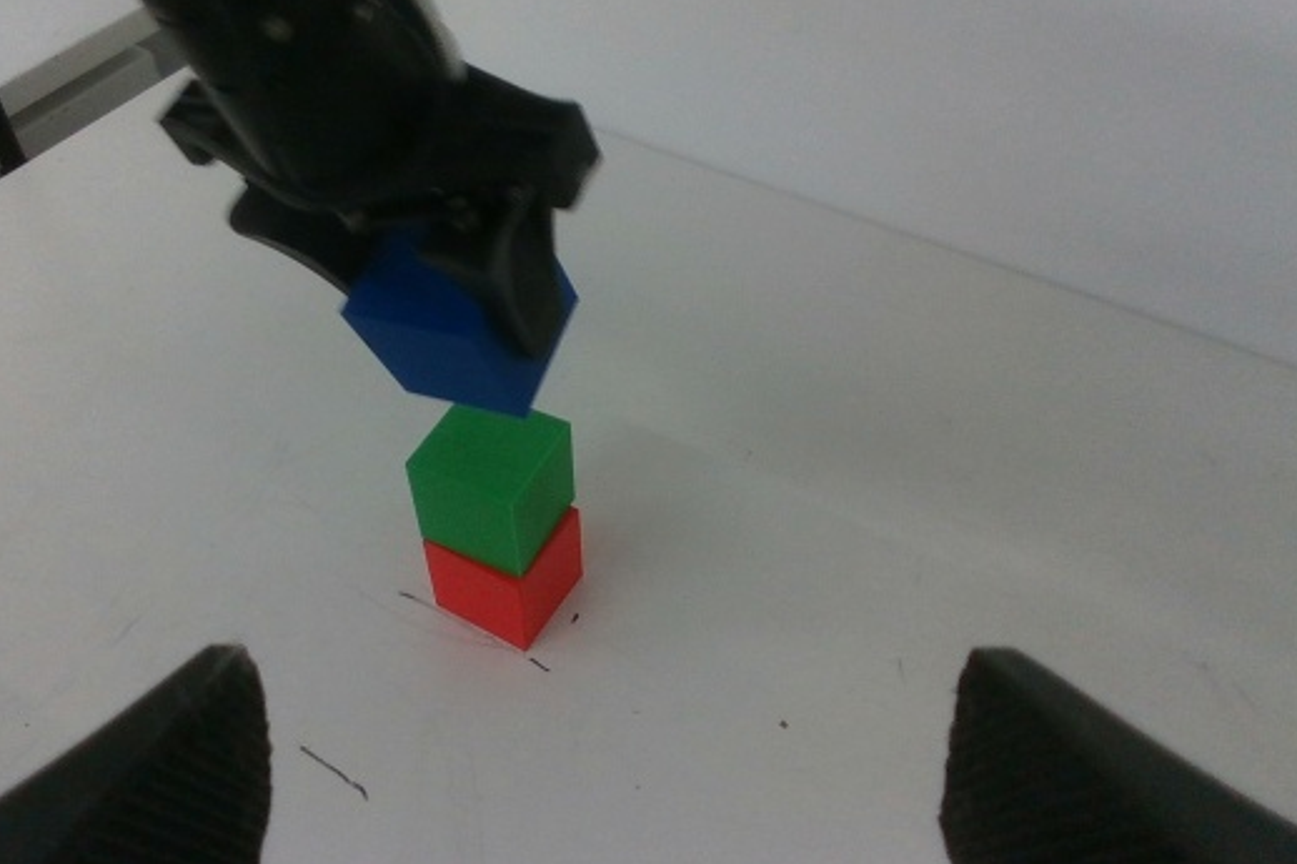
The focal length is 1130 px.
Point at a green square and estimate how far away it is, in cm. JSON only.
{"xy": [492, 462], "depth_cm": 45.5}
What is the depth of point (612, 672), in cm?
50.2
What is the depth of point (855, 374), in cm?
62.1
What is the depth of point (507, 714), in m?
0.490
